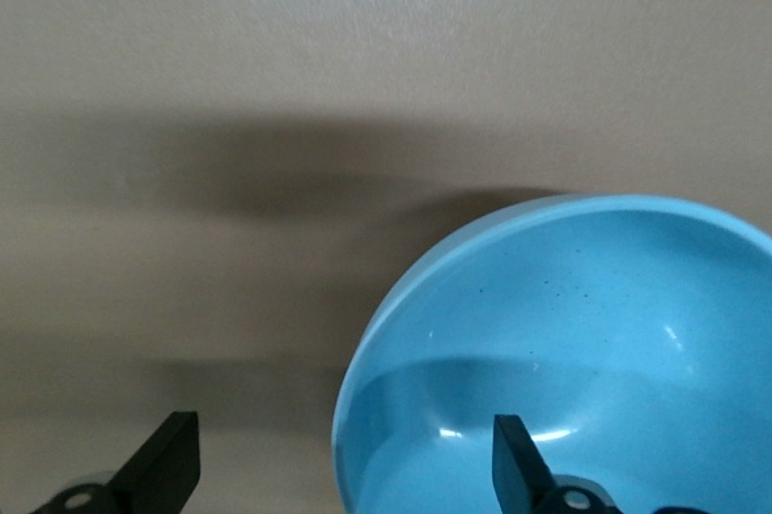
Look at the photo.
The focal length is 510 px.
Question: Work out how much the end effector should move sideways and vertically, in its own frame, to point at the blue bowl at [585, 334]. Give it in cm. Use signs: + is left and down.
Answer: -8.1, -2.7

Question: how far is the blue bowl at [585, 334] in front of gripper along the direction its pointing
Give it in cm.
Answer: 1.2

